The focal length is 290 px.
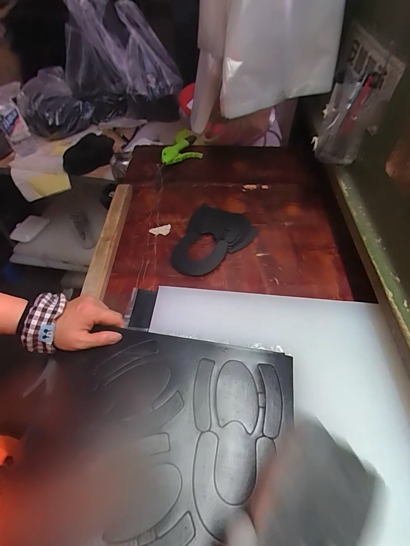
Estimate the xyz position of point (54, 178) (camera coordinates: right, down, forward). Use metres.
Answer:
(-0.547, -0.345, 1.072)

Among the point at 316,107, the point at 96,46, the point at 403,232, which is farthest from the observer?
the point at 96,46

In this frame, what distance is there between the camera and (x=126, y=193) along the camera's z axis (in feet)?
2.160

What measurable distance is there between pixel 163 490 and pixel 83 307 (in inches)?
9.63

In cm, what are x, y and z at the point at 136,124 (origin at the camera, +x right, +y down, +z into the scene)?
(-30.0, -65.3, 129.6)

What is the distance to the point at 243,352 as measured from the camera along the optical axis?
1.362ft

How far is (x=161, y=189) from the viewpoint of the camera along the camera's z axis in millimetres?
712

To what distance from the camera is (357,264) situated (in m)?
0.631

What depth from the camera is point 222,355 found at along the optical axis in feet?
1.352

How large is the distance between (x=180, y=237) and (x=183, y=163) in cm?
25.9

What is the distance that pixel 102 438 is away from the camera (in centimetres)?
34.8

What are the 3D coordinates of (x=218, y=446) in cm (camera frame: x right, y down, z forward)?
(1.6, 20.5, 34.7)

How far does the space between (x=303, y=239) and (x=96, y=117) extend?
1092 millimetres

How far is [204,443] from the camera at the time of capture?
13.72 inches

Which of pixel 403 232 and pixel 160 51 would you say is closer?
pixel 403 232

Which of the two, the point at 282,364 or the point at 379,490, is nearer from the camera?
the point at 379,490

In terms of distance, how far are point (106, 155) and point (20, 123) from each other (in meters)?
0.304

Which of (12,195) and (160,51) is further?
(12,195)

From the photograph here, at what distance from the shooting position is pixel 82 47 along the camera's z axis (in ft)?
3.444

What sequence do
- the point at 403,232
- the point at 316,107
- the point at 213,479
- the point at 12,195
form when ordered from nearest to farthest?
the point at 213,479 < the point at 403,232 < the point at 316,107 < the point at 12,195

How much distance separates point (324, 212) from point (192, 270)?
0.349m

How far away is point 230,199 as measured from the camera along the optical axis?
68.2 cm

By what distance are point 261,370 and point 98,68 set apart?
1.235m
